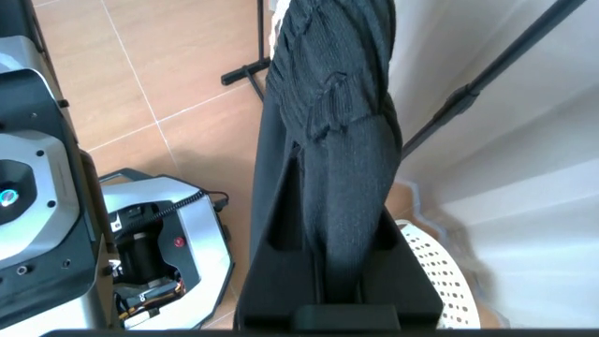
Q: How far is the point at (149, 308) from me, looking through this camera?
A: ~93.0 cm.
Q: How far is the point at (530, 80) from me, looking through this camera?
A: ~63.4 cm.
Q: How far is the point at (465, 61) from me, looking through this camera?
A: ~81.9 cm.
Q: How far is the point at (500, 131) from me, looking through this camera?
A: ~81.8 cm.
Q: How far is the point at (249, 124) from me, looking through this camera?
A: ~137.8 cm.
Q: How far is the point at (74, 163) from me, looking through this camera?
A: ~35.6 cm.
